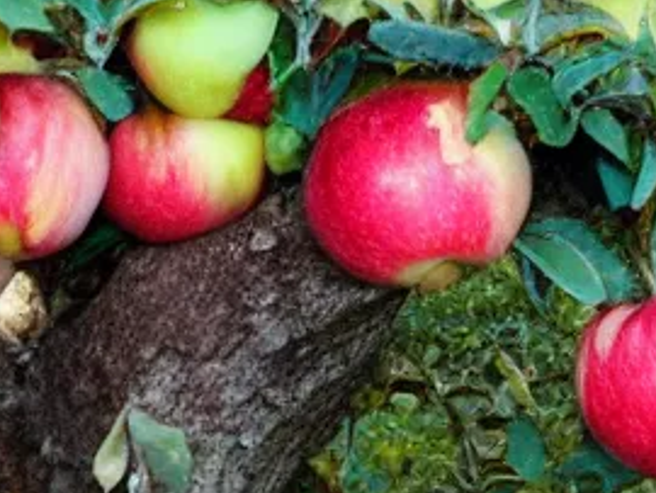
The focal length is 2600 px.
The Euclidean distance from the green apple @ (x=200, y=52) to pixel (x=635, y=287) measures twenty centimetres.
From where the picture was taken, the green apple @ (x=200, y=52) is about ninety-four centimetres away.
Relative to the camera, pixel (x=635, y=287) sits at a depth of one hundred centimetres.
The z-distance from the camera to pixel (x=606, y=30) is ninety-five centimetres.
The camera sees pixel (x=261, y=234) at a depth of ninety-nine centimetres.
